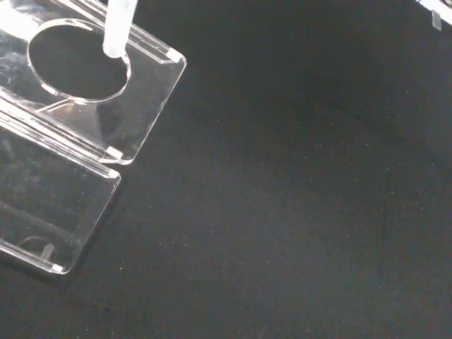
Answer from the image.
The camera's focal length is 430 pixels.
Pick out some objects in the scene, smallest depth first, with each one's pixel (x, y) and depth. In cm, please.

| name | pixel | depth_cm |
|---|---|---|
| clear acrylic plate | [46, 46] | 20.5 |
| clear acrylic plate | [53, 198] | 34.6 |

